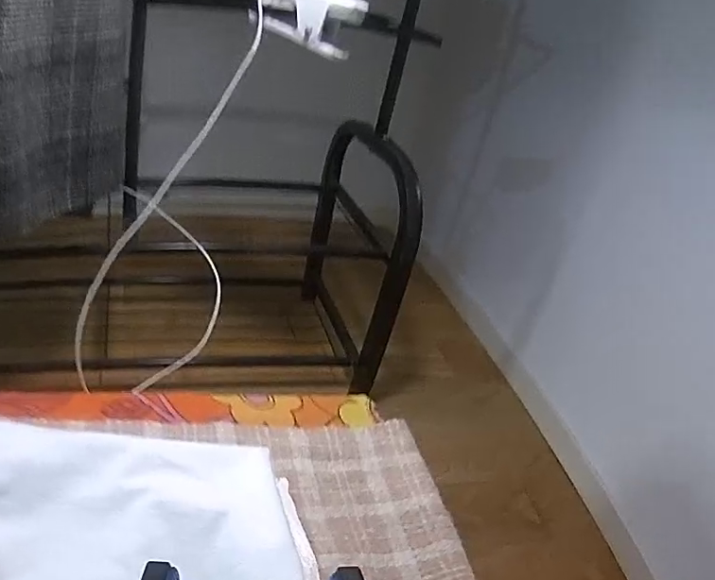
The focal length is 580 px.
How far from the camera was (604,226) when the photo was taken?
883mm

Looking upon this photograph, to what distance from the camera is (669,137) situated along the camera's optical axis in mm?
752

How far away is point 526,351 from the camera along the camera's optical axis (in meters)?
1.06

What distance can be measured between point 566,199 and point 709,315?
349 millimetres

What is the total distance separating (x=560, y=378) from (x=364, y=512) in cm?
71.0

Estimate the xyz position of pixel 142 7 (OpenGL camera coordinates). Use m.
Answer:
(-0.226, 0.344, -0.594)

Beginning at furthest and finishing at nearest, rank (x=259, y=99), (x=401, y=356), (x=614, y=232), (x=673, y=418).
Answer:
(x=259, y=99) > (x=401, y=356) > (x=614, y=232) > (x=673, y=418)

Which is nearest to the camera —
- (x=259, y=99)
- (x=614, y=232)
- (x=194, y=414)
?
(x=194, y=414)

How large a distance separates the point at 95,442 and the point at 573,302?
2.805ft

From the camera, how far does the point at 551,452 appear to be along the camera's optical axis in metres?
0.95

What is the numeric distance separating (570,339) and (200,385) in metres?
0.61

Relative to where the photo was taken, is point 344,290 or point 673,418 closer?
point 673,418

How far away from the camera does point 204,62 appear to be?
1172 millimetres

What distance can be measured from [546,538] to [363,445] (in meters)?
0.54

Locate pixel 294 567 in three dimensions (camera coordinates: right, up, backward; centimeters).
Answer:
(-2.3, -11.1, -21.5)

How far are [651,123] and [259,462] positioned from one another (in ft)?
2.60

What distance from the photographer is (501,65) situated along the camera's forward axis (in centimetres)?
112.2

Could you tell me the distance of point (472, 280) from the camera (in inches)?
48.40

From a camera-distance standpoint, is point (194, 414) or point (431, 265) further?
point (431, 265)

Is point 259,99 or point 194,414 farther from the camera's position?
point 259,99

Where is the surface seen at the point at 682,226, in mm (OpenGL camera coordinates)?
(458, 113, -732)

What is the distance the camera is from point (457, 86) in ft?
4.15

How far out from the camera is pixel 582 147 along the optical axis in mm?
930
